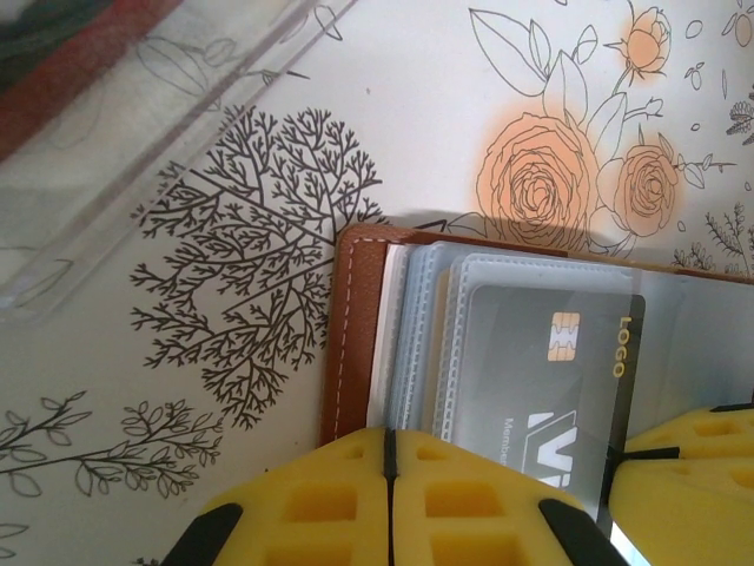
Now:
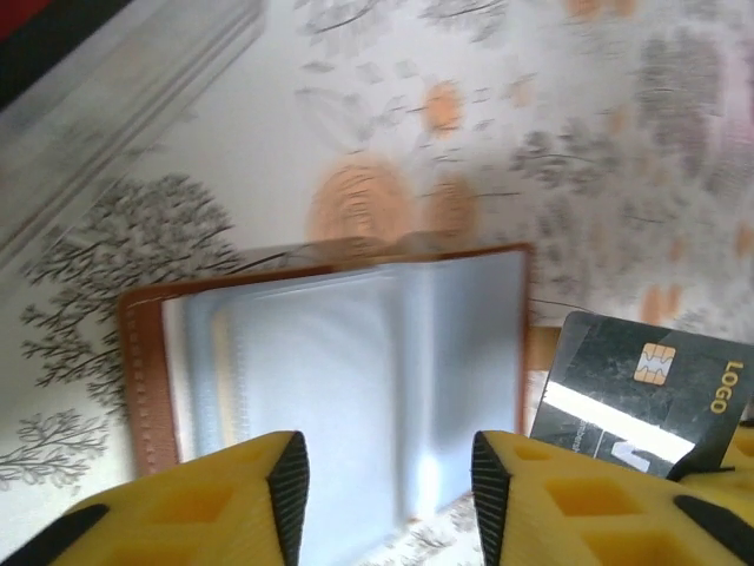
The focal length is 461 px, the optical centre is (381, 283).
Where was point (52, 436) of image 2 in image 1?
[159, 432]
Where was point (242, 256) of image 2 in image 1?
[389, 220]
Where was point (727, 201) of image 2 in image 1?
out of view
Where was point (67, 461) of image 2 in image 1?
[175, 466]
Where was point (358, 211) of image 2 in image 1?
[535, 173]
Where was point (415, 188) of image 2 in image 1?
[605, 148]
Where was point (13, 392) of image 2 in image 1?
[118, 370]
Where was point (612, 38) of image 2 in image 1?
out of view
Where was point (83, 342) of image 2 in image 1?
[199, 315]
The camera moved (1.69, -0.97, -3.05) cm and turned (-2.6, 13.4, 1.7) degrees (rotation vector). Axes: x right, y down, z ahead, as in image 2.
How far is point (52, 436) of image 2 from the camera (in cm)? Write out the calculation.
Same point in image 1: (159, 432)
Lens distortion: small
With the camera's turn undone = (159, 432) rotated by (2.6, -13.4, -1.7) degrees = (17, 440)
Disparity in x = 17 - 52 = -35 px
Pixels from centre = 17 - 381 = -364 px
Depth = (focal length · move right - pixels from centre · move ahead) / disparity = (461 · 1.69 - (-364) · (-3.05)) / (-35) = (779.09 - 1110.2) / (-35) = -331.11 / (-35) = 9.5 cm
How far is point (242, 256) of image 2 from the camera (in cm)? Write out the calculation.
Same point in image 1: (389, 220)
Lens distortion: small
With the camera's turn undone = (389, 220) rotated by (2.6, -13.4, -1.7) degrees = (277, 198)
Disparity in y = 198 - 256 = -58 px
Pixels from centre = 198 - 283 = -85 px
Depth = (focal length · move down - pixels from centre · move ahead) / disparity = (461 · (-0.97) - (-85) · (-3.05)) / (-58) = (-447.17 - 259.25) / (-58) = -706.42 / (-58) = 12.2 cm
